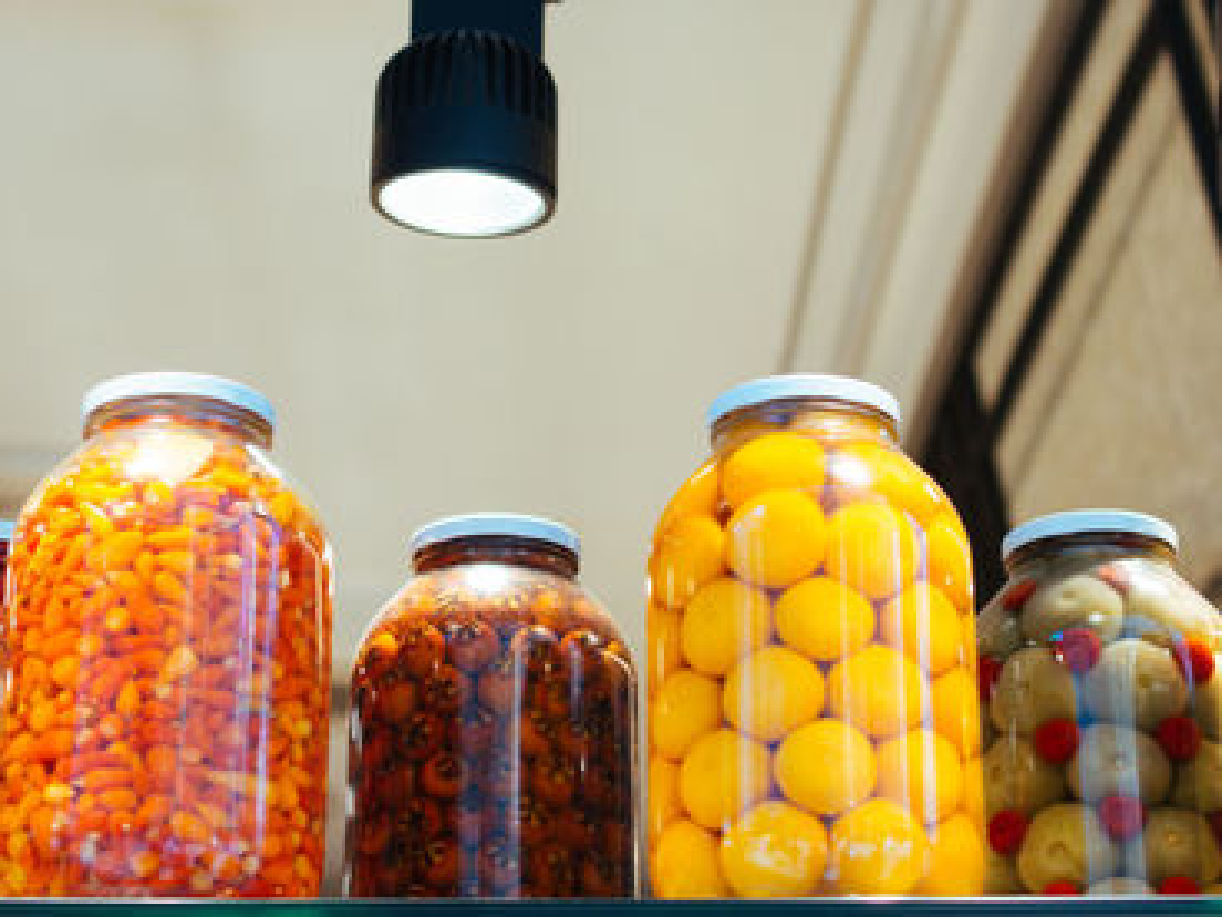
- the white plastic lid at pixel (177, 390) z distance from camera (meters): 1.47
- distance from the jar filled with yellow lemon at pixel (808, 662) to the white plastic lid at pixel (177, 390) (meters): 0.35
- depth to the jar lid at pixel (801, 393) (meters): 1.44
